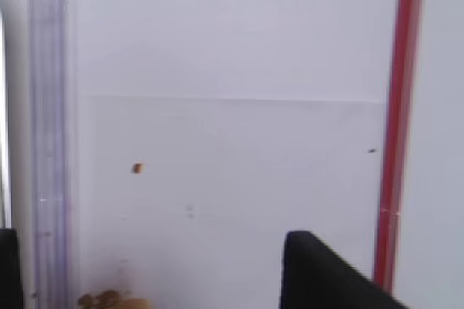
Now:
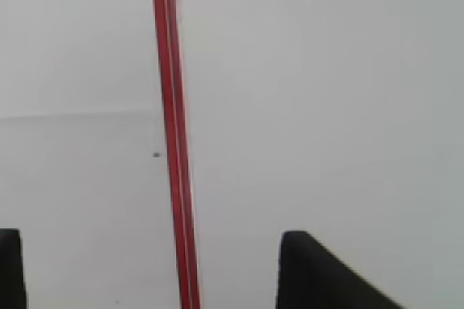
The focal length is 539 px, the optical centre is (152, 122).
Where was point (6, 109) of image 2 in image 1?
[230, 90]
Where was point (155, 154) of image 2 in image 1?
[370, 150]
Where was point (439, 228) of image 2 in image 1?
out of view
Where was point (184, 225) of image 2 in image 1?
[391, 226]
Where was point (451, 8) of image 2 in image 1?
out of view
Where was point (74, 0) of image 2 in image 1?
out of view
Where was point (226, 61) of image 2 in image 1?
[461, 61]
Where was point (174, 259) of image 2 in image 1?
[375, 261]
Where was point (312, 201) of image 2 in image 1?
out of view
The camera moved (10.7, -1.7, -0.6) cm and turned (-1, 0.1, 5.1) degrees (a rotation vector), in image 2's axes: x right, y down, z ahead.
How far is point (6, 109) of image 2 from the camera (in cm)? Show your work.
In image 1: (230, 90)
Lens distortion: small
Corrected for the turn = (230, 90) rotated by (1, -0.1, -5.1) degrees = (226, 74)
Parallax in x = 226 − 6 = 220 px
Pixels from centre = 226 − 152 = 74 px
Depth = (focal length × move right − pixels from centre × move ahead) ÷ parallax = (539 × 10.7 − 74 × (-0.6)) ÷ 220 = (5767.3 − (-44.4)) ÷ 220 = 5811.7 ÷ 220 = 26.4 cm
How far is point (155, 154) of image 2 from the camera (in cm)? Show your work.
In image 1: (370, 150)
Lens distortion: small
Corrected for the turn = (370, 150) rotated by (1, -0.1, -5.1) degrees = (370, 121)
Parallax in x = 370 − 155 = 215 px
Pixels from centre = 370 − 152 = 218 px
Depth = (focal length × move right − pixels from centre × move ahead) ÷ parallax = (539 × 10.7 − 218 × (-0.6)) ÷ 215 = (5767.3 − (-130.8)) ÷ 215 = 5898.1 ÷ 215 = 27.4 cm
